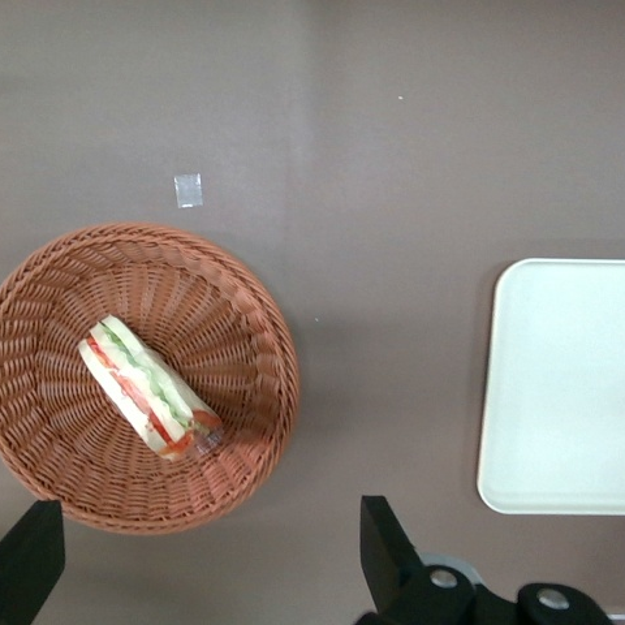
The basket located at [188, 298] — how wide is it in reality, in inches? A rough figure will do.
From the image, the width of the basket located at [188, 298] is estimated at 12 in.
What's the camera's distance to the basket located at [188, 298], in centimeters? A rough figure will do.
From where the picture was taken, the basket located at [188, 298] is about 49 cm away.
